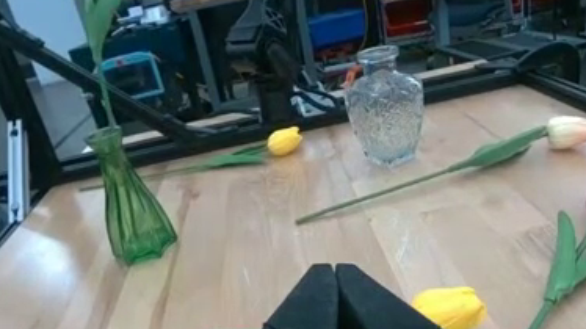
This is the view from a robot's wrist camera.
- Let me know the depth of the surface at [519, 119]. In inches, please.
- about 25.2 inches
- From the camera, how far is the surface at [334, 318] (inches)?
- about 3.0 inches
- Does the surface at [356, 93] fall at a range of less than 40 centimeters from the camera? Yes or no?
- no
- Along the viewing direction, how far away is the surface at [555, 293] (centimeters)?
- about 32.5 centimeters
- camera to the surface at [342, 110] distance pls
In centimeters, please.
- about 76.7 centimeters
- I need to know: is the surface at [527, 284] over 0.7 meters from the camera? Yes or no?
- no
